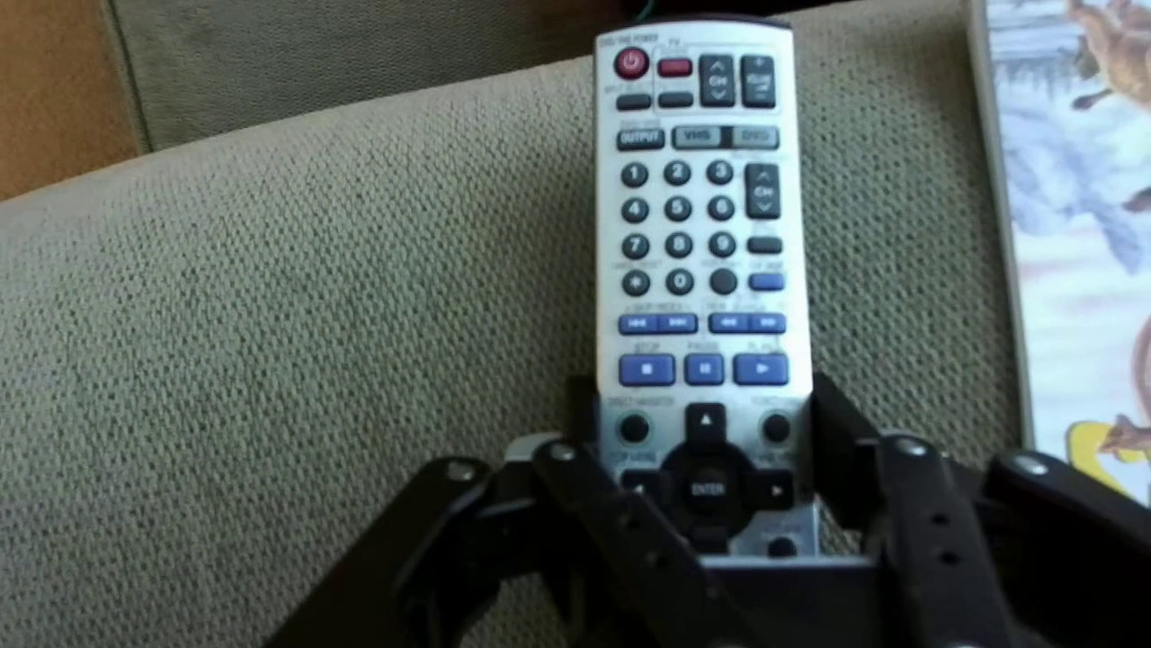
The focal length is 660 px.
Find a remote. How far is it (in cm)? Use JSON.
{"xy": [701, 275], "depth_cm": 15.4}
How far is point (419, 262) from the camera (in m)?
0.181
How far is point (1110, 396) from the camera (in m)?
0.164
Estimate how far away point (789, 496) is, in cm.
14.3
